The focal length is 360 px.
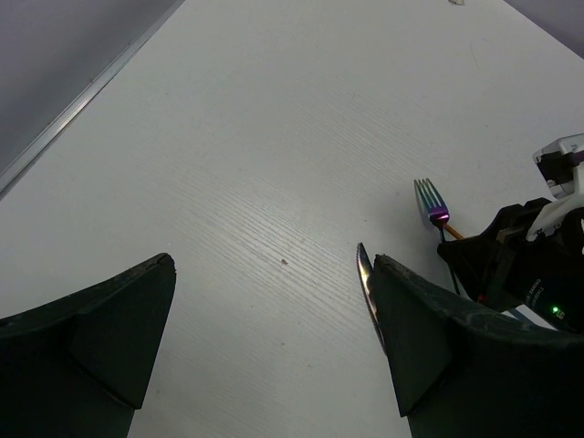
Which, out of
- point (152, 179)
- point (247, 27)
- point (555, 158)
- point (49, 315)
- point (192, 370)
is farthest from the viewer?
point (247, 27)

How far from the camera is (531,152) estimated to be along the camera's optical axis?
0.458 m

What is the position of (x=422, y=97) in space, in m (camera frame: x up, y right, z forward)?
(0.155, 0.171, 0.442)

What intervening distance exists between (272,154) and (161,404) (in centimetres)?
26.3

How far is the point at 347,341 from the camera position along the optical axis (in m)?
0.360

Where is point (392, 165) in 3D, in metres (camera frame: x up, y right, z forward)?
(0.066, 0.124, 0.413)

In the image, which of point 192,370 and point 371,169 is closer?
point 192,370

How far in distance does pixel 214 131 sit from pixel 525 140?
0.395m

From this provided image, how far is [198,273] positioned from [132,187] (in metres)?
0.106

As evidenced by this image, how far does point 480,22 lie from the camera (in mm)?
488

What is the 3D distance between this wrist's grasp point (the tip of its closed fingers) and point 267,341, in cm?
21.8

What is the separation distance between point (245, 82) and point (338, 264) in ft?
0.735

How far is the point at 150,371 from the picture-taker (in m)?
0.124

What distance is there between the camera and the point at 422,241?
0.400 m

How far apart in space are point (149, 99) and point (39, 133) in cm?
11.3

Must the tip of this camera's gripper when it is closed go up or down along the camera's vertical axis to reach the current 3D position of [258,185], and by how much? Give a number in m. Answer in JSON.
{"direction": "up", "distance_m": 0.055}

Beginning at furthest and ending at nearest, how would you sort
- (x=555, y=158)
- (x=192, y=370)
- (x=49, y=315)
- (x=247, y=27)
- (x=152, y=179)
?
(x=247, y=27) > (x=152, y=179) > (x=192, y=370) > (x=555, y=158) > (x=49, y=315)

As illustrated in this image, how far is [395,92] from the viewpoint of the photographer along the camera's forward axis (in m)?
0.435

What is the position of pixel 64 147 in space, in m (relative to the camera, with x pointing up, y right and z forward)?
(0.073, -0.215, 0.345)

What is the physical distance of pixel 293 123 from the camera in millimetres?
399

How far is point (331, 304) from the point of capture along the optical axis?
364mm

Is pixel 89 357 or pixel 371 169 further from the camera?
pixel 371 169

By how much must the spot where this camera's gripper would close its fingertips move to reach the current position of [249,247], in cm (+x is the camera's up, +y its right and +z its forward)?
(-0.9, -3.0, 21.0)

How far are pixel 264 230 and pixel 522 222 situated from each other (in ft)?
0.746

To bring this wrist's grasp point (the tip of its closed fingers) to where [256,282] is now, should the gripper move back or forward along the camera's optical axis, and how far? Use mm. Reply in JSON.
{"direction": "forward", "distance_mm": 204}

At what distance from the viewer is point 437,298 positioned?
94mm
